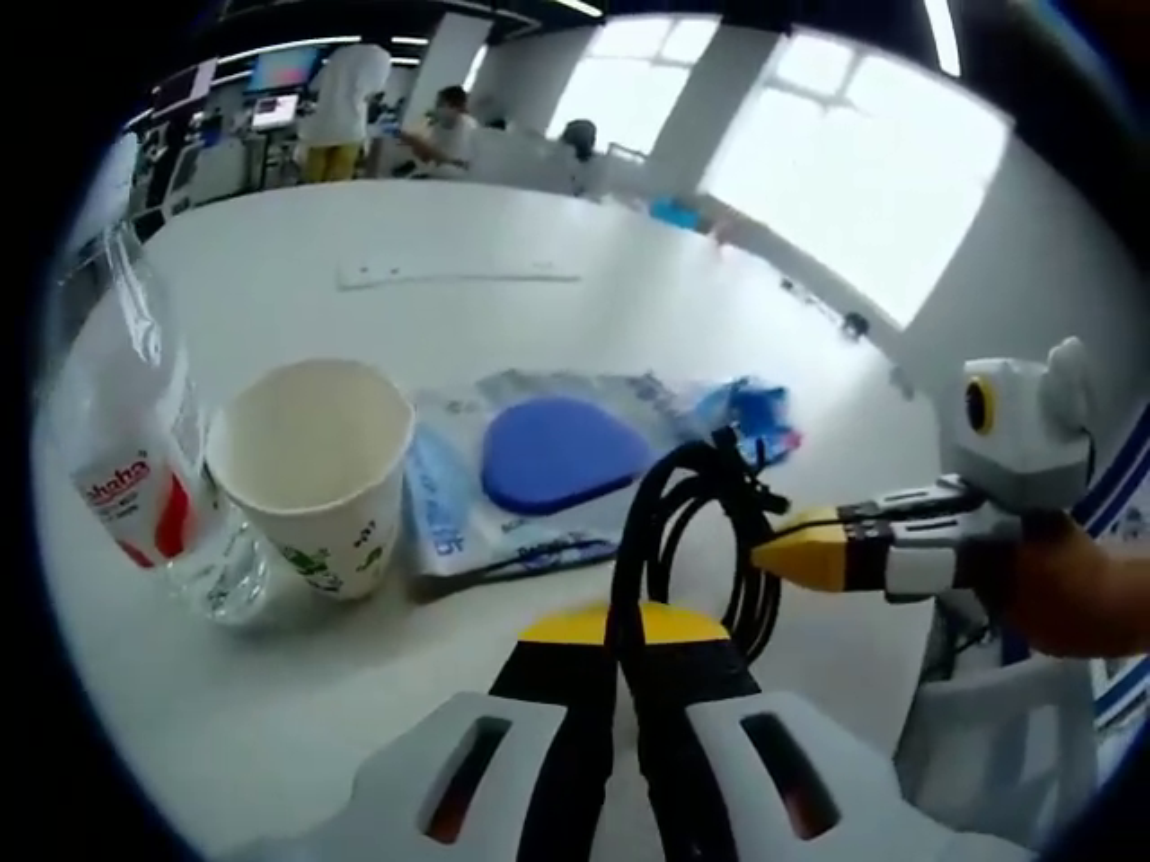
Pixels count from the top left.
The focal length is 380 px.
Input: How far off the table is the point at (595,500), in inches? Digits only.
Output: 0
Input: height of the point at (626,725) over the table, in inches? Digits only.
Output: 0
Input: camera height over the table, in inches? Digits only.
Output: 7
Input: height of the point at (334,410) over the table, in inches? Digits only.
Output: 3
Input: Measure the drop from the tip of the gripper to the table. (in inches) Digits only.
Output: 2
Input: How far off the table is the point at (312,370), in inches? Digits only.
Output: 3
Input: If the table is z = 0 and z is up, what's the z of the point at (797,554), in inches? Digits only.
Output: 3
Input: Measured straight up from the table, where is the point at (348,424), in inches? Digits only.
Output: 3
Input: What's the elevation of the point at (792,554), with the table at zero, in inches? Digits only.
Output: 3
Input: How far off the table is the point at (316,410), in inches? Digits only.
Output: 3
